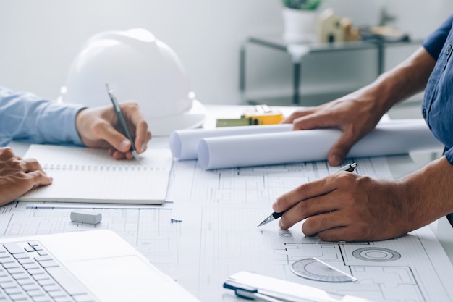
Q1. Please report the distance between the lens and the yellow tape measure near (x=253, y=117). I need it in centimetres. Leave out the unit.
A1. 190.9

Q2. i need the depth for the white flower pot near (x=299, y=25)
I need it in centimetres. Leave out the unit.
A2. 332.3

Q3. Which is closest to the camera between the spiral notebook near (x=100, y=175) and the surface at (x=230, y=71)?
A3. spiral notebook near (x=100, y=175)

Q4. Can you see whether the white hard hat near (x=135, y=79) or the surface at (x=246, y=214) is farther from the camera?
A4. white hard hat near (x=135, y=79)

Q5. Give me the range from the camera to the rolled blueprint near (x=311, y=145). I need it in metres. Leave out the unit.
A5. 1.778

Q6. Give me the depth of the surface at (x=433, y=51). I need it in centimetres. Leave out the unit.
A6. 189.2

